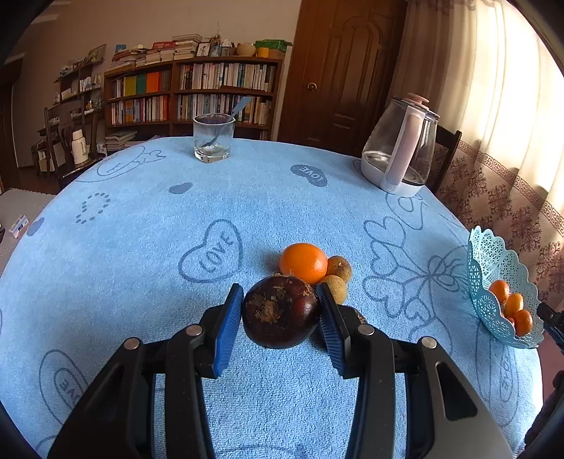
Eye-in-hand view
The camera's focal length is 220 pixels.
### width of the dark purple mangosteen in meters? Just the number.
0.04

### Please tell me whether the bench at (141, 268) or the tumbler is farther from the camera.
tumbler

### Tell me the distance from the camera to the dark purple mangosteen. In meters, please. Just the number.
0.10

